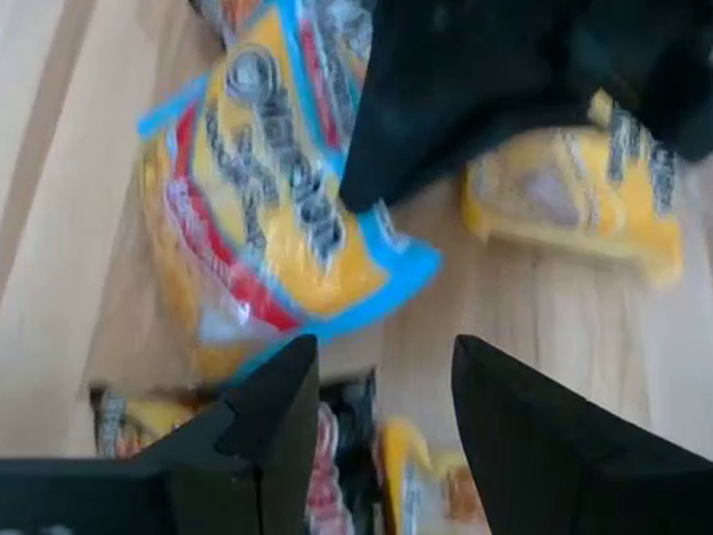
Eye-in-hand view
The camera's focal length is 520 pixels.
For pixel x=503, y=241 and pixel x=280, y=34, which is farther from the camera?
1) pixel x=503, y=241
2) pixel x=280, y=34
1
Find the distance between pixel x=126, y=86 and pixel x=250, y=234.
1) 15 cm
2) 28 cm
1
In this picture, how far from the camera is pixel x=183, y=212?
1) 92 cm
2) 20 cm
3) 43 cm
2
